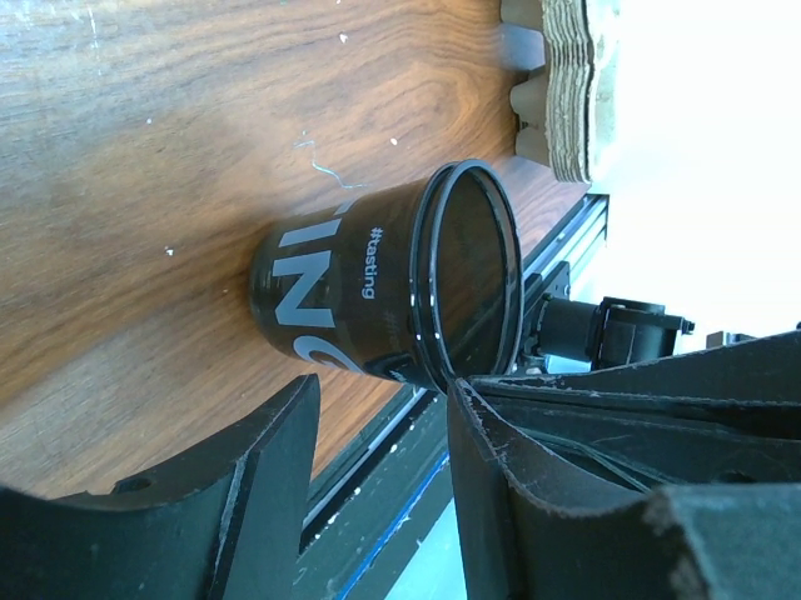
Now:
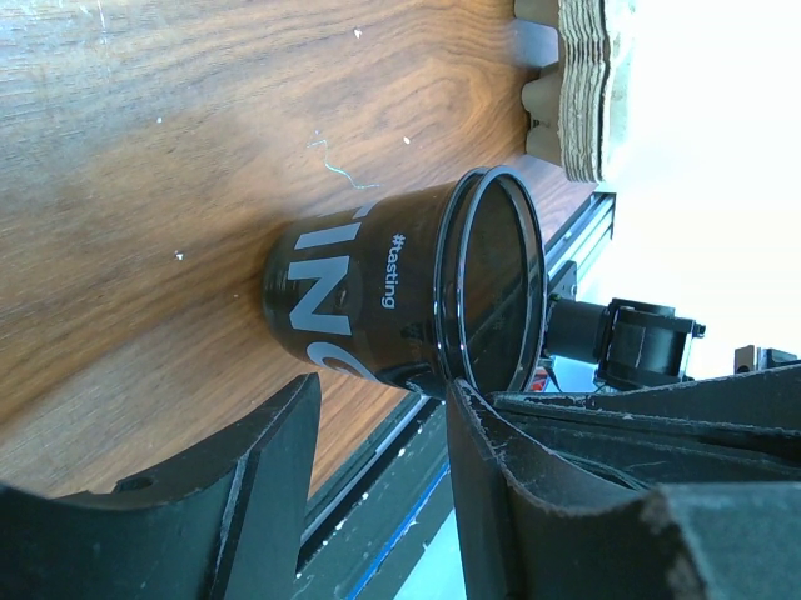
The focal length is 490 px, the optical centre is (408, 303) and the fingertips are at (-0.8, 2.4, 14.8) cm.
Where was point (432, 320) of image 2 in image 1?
[410, 310]
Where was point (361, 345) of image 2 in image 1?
[343, 336]
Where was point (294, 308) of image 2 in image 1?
[279, 303]
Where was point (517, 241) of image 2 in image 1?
[495, 234]
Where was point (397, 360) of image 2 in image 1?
[380, 351]
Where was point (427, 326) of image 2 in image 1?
[406, 316]
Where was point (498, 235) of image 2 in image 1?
[476, 228]
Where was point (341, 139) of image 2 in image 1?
[328, 140]
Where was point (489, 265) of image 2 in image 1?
[468, 258]
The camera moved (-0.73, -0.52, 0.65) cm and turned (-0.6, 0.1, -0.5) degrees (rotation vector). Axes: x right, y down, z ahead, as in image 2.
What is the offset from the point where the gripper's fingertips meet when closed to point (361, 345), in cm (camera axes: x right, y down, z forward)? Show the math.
In image 1: (343, 336)
Lens distortion: small
Without the rotation = (343, 336) rotated by (0.6, -0.1, 0.5) degrees = (342, 330)
Shift in x = 342 - 361 = -19 px
Pixels from centre = 342 - 408 = -66 px
Depth = (focal length * move right - pixels from centre * move ahead) / shift = (490 * (-0.73) - (-66) * 0.65) / (-19) = (-357.7 - (-42.9)) / (-19) = -314.8 / (-19) = 16.6 cm
Right of the camera = (x - centre x) * depth / focal length = (361 - 408) * 16.6 / 490 = -1.6 cm
Down from the camera = (y - centre y) * depth / focal length = (345 - 303) * 16.6 / 490 = 1.4 cm
From the fingertips = (right, down, depth) - fingertips = (-1.6, 1.4, 16.6) - (-0.8, 2.4, 14.8) = (-0.8, -1.0, 1.8) cm
Between the fingers? no
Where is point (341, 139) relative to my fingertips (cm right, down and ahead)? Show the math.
In image 1: (328, 140)
Lens distortion: small
Without the rotation = (328, 140) rotated by (0.6, -0.1, 0.5) degrees = (328, 134)
Shift in x = 328 - 341 = -13 px
Pixels from centre = 328 - 408 = -80 px
Depth = (focal length * move right - pixels from centre * move ahead) / shift = (490 * (-0.73) - (-80) * 0.65) / (-13) = (-357.7 - (-52)) / (-13) = -305.7 / (-13) = 23.5 cm
Right of the camera ~ -3.3 cm
Down from the camera ~ -8.0 cm
From the fingertips = (right, down, depth) - fingertips = (-3.3, -8.0, 23.5) - (-0.8, 2.4, 14.8) = (-2.5, -10.4, 8.7) cm
Between the fingers? no
